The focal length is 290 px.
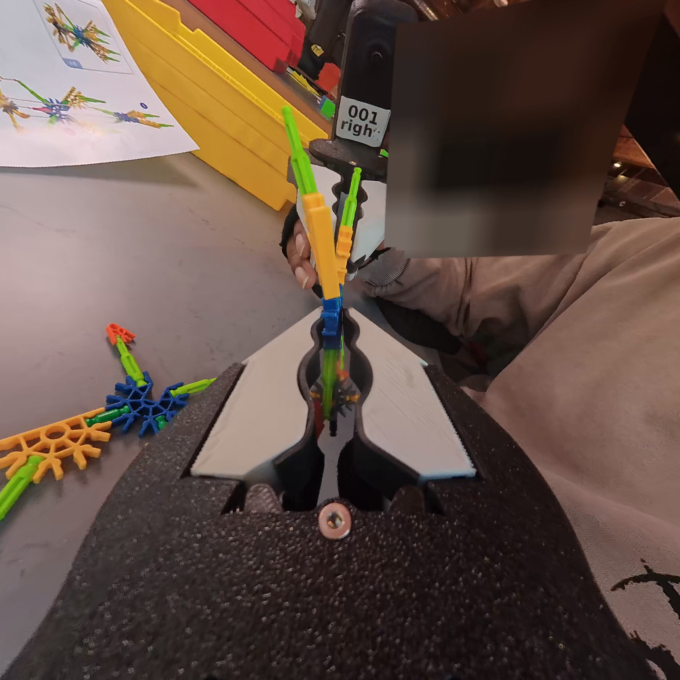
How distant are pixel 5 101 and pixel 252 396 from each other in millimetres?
333

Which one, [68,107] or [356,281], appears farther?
[356,281]

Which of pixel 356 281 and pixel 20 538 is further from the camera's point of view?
pixel 356 281

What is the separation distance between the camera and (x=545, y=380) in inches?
11.35

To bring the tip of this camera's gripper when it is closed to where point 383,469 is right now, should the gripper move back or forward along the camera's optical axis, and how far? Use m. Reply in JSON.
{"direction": "back", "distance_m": 0.083}

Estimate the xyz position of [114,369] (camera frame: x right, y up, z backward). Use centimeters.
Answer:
(-12.7, -1.7, -16.1)

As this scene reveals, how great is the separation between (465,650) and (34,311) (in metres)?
0.227

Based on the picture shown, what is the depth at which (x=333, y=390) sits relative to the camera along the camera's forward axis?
13.8cm

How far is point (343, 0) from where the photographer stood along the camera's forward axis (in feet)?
13.767

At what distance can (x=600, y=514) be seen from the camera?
0.204 m

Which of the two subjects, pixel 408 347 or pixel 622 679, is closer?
pixel 622 679

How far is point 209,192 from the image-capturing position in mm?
351

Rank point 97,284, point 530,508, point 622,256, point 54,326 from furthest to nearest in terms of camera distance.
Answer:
point 622,256 > point 97,284 > point 54,326 > point 530,508

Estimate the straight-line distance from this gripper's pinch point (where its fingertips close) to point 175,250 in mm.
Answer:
186

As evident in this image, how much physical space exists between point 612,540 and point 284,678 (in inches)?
10.44

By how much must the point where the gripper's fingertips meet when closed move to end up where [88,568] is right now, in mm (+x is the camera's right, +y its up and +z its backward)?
(-43, -54, 104)

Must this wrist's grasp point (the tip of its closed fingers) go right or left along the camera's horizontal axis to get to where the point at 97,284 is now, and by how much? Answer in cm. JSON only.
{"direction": "left", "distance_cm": 16.0}

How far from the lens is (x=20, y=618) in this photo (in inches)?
3.74

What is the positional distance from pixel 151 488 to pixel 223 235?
30.0cm

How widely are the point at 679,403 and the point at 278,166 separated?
471mm

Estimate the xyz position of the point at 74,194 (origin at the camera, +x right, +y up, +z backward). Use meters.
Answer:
(-0.210, 0.115, -0.226)

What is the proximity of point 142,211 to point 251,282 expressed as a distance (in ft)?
0.365

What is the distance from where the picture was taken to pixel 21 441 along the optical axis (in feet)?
0.385

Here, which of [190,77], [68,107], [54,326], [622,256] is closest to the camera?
[54,326]

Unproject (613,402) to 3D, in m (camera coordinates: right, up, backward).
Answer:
(0.227, -0.052, -0.236)

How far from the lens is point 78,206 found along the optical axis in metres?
0.220

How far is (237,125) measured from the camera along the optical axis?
0.359m
